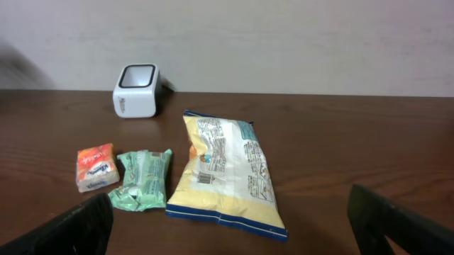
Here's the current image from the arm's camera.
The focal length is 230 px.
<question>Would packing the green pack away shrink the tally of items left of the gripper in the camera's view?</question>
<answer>Yes</answer>
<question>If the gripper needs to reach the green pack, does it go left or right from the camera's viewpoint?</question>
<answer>Left</answer>
